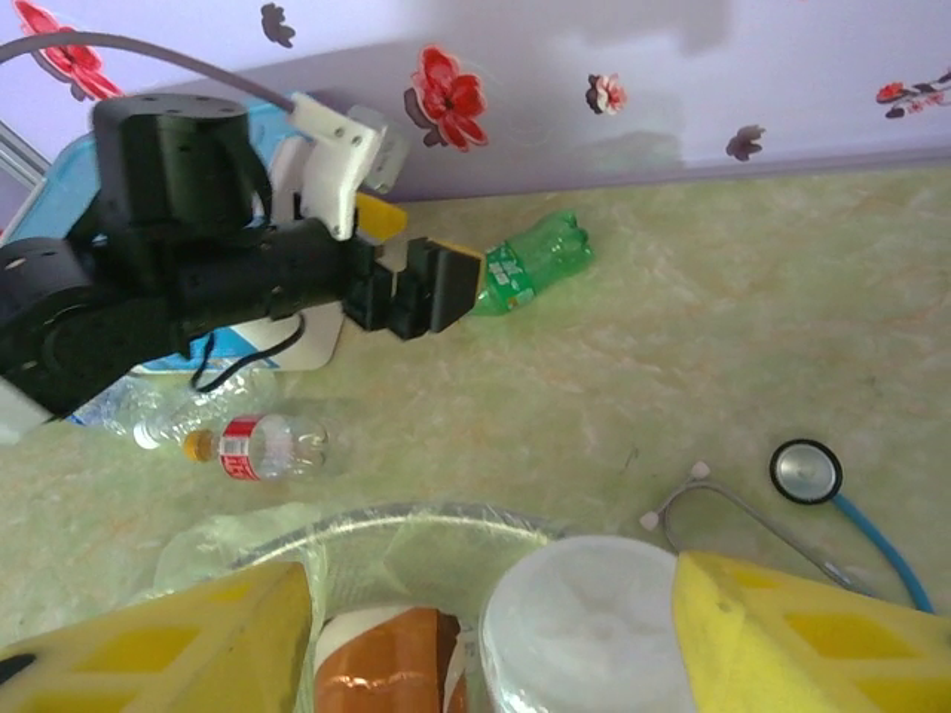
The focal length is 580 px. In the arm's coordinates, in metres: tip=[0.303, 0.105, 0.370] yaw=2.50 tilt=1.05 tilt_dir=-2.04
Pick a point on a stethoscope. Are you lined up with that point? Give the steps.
Stethoscope: pixel (804, 467)
Going straight down, the gripper lands at: (544, 623)
Gap right in the picture ~ 0.130 m
Gap up in the picture ~ 0.135 m
Picture right, in the arm's axes = (cos(yaw), sin(yaw)) = (cos(2.50), sin(2.50)) = (-0.801, 0.598)
Picture up, in the arm's axes = (-sin(yaw), cos(yaw)) = (-0.598, -0.801)
Move = gap right * picture right + gap up * picture up = 0.130 * (-0.801, 0.598) + 0.135 * (-0.598, -0.801) = (-0.185, -0.030) m
New position = tip + move = (0.303, 0.105) + (-0.185, -0.030) = (0.118, 0.075) m
Distance to move = sqrt((-0.185)**2 + (-0.030)**2) = 0.187 m
Lined up (within 0.02 m)? 0.187 >= 0.02, so no
